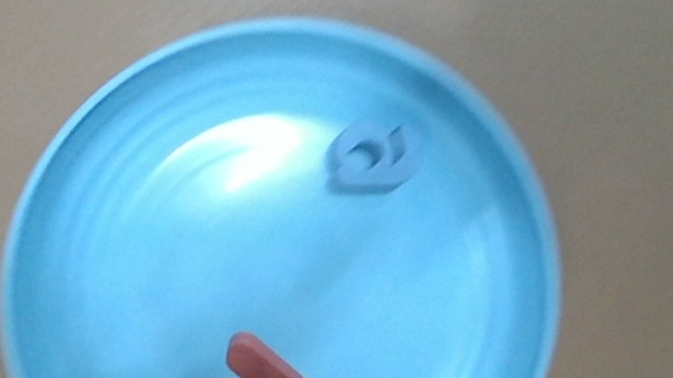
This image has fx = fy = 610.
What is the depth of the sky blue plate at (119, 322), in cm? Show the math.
Real size ≈ 19.6 cm
Edges: (3, 258), (558, 272)
Apparent size = √((558 - 3)² + (272 - 258)²) = 555 px
Distance from the camera = focal length · real size / apparent size = 610 · 19.6 / 555 = 21.5 cm
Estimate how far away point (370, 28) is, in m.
0.233
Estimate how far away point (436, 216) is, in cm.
23.6
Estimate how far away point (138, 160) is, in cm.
22.3
